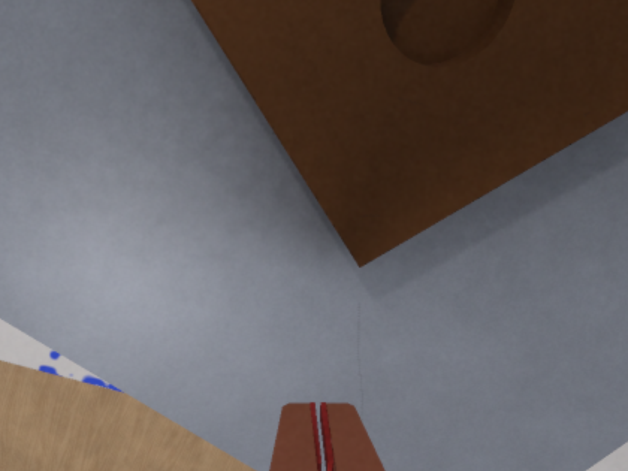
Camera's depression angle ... 66°
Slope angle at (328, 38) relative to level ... 0°
